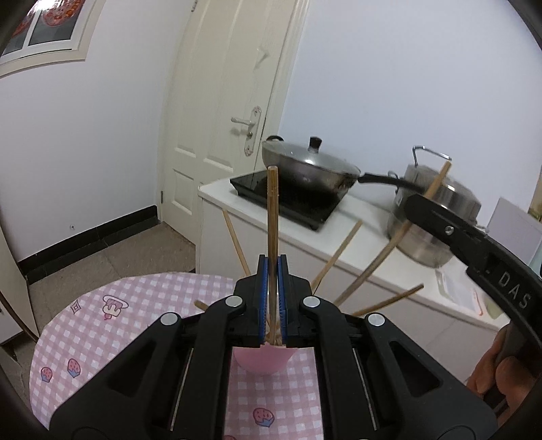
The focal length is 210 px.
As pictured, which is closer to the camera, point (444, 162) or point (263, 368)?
point (263, 368)

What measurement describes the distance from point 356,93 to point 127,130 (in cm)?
139.8

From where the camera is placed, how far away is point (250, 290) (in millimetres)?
89

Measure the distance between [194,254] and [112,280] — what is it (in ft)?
2.065

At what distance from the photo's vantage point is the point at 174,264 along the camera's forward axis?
124.7 centimetres

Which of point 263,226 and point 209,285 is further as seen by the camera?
point 263,226

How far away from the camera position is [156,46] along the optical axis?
0.950 meters

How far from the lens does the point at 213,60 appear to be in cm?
95.9

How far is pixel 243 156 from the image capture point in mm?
1046

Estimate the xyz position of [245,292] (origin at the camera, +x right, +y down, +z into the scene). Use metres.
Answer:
(-0.012, 0.037, 0.088)

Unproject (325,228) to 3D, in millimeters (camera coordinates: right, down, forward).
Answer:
(134, 50, 526)

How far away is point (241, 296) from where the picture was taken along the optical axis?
0.086 metres

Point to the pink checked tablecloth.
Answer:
[101,334]

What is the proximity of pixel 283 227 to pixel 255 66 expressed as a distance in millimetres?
846

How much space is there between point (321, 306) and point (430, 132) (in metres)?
0.858

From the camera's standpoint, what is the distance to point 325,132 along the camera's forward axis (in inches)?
32.28

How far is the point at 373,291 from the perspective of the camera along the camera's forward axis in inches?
15.55

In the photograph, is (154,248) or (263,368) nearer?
(263,368)
